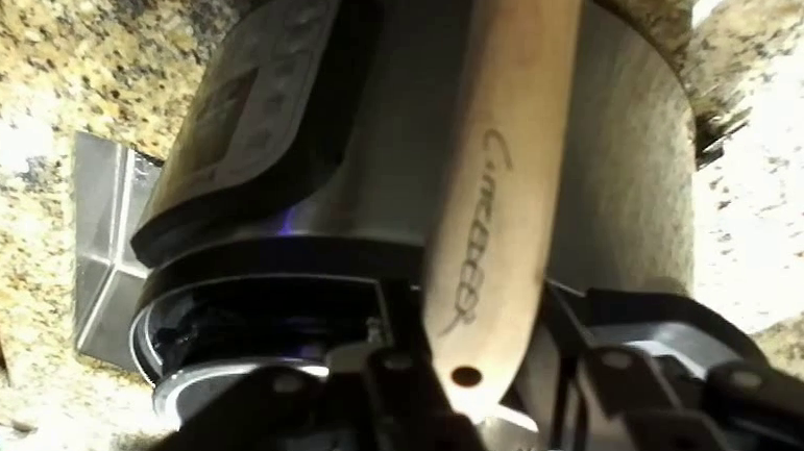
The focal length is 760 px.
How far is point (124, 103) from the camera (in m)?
0.500
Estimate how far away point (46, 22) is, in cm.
45.2
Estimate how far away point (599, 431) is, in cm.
11.4
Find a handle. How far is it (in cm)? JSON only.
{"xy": [486, 259], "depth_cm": 14.5}
